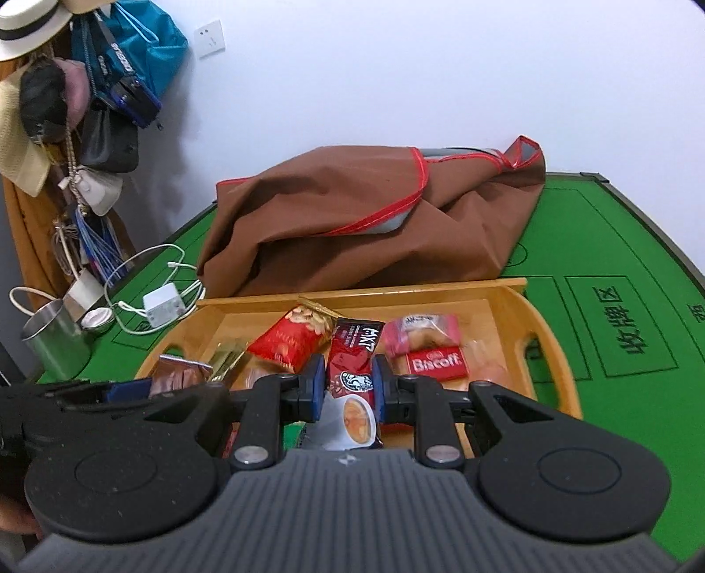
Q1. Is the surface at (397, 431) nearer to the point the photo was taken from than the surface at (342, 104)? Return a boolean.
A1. True

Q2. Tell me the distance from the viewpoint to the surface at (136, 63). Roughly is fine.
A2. Roughly 55 centimetres.

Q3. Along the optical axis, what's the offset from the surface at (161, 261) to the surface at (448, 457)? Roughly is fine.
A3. Roughly -52 centimetres.

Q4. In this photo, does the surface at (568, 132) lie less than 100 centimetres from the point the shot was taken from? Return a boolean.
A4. True

